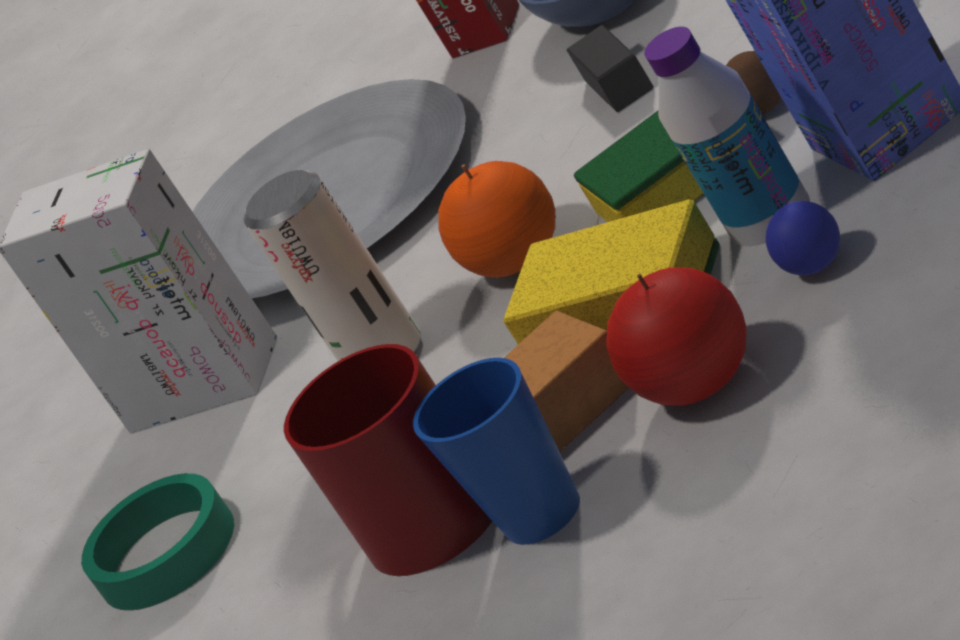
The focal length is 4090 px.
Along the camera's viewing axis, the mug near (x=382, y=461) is 2.27 metres out.
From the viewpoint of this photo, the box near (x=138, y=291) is 2.53 metres away.
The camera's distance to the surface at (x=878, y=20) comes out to 2.36 metres.
